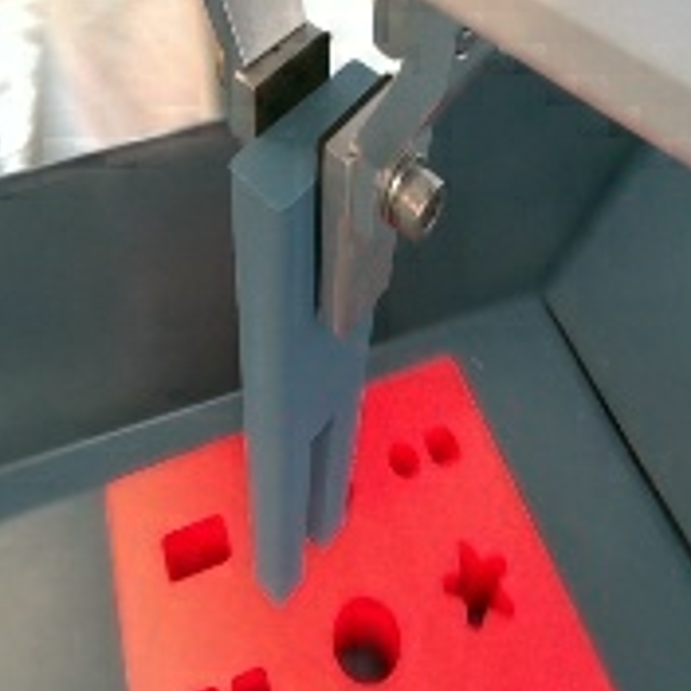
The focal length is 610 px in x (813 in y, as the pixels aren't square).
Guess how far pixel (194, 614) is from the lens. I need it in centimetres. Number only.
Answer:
31.4
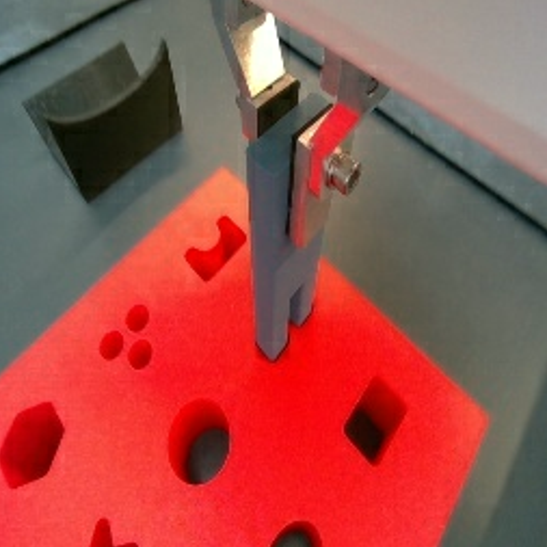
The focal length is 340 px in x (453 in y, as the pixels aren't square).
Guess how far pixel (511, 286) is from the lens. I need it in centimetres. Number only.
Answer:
29.3
